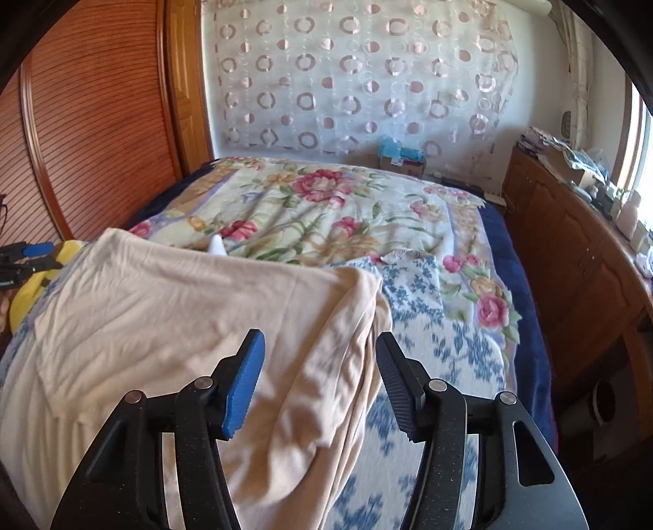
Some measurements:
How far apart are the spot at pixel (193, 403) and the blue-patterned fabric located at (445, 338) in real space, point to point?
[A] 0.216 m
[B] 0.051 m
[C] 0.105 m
[A] 0.216 m
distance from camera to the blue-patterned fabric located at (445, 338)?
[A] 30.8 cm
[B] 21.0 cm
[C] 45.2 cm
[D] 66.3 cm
[B] 21.0 cm
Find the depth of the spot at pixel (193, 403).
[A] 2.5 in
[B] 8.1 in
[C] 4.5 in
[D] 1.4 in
[A] 2.5 in
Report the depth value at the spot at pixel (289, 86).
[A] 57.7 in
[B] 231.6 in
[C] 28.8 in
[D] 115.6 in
[A] 57.7 in
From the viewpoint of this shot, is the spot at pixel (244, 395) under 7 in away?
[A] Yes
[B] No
[A] Yes
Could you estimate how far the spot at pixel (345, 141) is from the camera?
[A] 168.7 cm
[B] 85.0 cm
[A] 168.7 cm
